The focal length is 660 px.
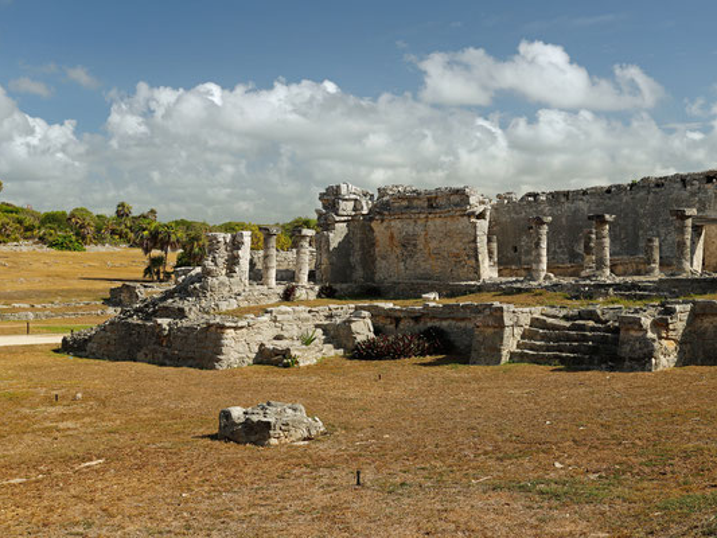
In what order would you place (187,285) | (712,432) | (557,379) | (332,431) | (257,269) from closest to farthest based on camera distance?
(712,432), (332,431), (557,379), (187,285), (257,269)

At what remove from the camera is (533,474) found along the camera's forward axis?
6905 mm

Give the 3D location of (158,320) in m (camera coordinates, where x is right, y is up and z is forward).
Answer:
(-5.78, -1.50, 19.17)

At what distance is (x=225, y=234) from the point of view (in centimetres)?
2735

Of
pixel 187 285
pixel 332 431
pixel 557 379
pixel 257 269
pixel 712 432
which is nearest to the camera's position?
pixel 712 432

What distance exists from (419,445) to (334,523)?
281cm

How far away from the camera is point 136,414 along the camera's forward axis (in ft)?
37.8

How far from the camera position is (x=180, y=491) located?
703 cm

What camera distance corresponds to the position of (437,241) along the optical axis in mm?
29106

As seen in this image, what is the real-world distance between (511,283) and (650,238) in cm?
697

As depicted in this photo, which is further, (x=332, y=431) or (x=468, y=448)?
(x=332, y=431)

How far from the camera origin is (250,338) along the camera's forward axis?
17.5 meters

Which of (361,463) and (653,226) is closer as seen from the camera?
(361,463)

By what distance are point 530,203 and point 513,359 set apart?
2210 centimetres

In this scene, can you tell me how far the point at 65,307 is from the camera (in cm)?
4066

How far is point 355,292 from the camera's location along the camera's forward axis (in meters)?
29.4

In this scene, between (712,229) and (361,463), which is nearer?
(361,463)

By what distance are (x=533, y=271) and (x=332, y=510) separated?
21.8 meters

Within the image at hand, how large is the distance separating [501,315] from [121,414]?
842 centimetres

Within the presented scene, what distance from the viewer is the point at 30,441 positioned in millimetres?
9812

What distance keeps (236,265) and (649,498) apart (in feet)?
75.5

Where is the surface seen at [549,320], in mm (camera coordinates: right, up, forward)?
(4602, -1248, 15799)

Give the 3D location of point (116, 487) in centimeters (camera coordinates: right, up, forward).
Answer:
(-264, -238, 725)
